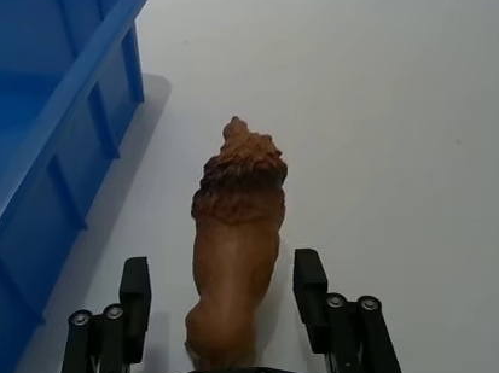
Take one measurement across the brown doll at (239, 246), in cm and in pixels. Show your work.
True size ≈ 2.8 cm
Edges: (195, 239), (277, 253)
Size in the image = √((277 − 195)² + (253 − 239)²) = 83 px
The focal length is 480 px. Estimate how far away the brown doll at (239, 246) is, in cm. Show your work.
Depth = focal length × true size / size in the image = 480 × 2.8 / 83 = 16.2 cm
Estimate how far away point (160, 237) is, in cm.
22.4
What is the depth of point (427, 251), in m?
0.215
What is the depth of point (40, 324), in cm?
19.3
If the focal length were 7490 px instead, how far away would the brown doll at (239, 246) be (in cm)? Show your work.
Depth = focal length × true size / size in the image = 7490 × 2.8 / 83 = 252.7 cm
